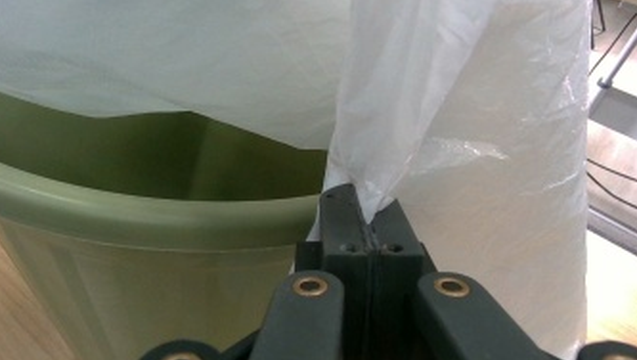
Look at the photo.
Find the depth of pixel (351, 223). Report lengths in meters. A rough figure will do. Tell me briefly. Seen from the camera, pixel (351, 223) lies at a depth of 0.09 m.
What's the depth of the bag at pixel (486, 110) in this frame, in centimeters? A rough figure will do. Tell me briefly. The bag at pixel (486, 110) has a depth from the camera of 11 cm.
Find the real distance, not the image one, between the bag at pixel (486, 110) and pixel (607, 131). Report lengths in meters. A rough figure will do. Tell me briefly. From the bag at pixel (486, 110) to pixel (607, 131) it is 2.54 m.
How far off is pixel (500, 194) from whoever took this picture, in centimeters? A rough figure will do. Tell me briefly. Pixel (500, 194) lies at roughly 12 cm from the camera.
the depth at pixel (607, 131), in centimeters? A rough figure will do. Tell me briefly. Pixel (607, 131) sits 218 cm from the camera.
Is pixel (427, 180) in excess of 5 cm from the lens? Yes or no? yes
